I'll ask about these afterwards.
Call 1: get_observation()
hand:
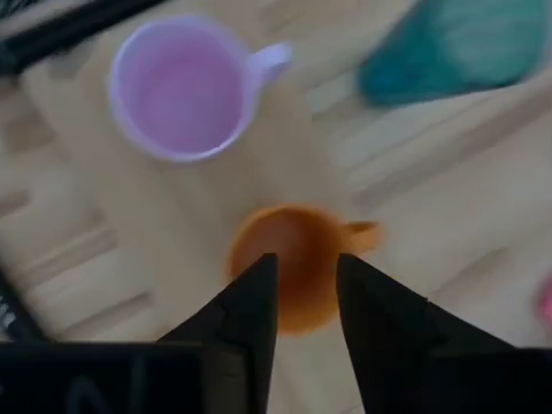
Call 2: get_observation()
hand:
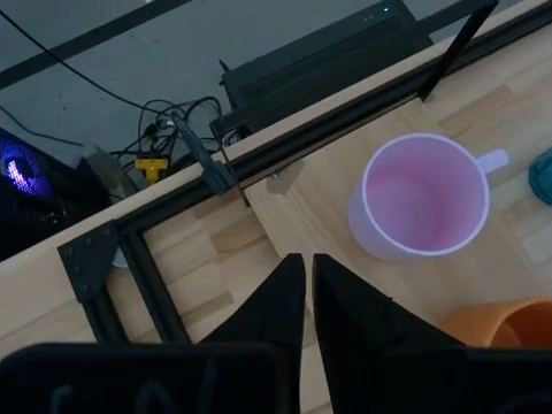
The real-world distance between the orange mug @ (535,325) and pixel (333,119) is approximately twenty-six centimetres.
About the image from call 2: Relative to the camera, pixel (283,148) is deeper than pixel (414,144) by twelve centimetres.
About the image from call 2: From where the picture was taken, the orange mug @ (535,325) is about twenty-eight centimetres away.
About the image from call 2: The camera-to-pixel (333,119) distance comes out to forty centimetres.
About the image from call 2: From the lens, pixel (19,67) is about one hundred forty-six centimetres away.
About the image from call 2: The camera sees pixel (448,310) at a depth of thirty-two centimetres.
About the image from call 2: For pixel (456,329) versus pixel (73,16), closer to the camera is pixel (456,329).
